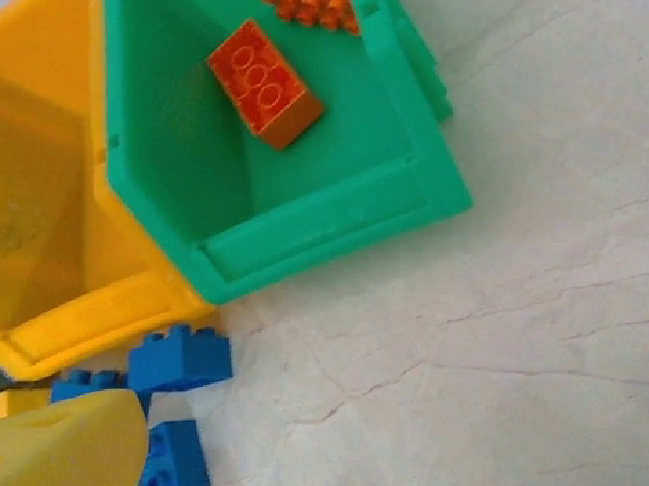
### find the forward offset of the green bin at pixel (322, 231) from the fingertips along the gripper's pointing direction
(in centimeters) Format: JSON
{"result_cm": 11.4}

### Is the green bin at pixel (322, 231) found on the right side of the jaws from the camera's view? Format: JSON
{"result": false}

